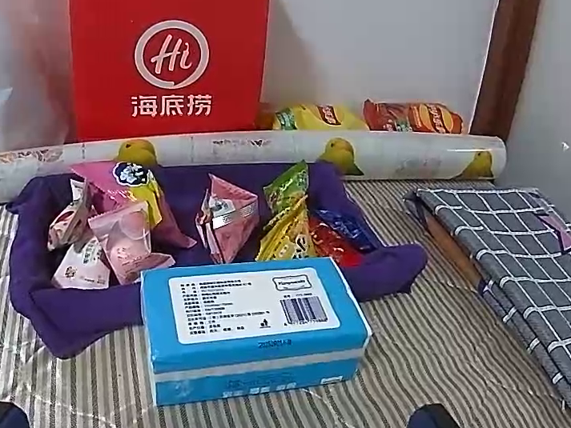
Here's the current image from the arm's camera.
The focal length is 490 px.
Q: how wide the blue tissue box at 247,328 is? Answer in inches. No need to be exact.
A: roughly 4 in
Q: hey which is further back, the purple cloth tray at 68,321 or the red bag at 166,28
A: the red bag
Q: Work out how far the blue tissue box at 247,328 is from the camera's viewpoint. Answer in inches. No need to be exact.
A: roughly 13 in
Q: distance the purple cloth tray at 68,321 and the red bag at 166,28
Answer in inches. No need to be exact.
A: roughly 13 in
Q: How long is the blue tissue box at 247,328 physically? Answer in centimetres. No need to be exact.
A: roughly 16 cm
